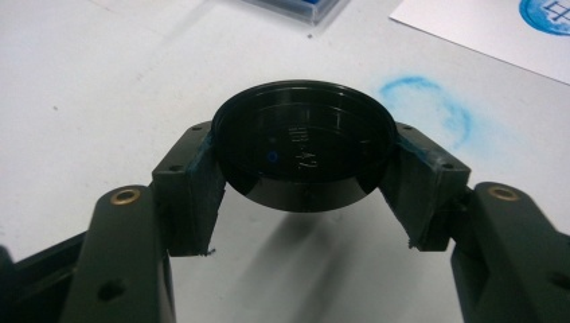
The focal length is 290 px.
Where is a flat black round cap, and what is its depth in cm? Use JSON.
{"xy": [304, 144], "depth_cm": 9.4}
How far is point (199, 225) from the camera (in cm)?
6.8
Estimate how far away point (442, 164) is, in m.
0.06
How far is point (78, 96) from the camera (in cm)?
18.7
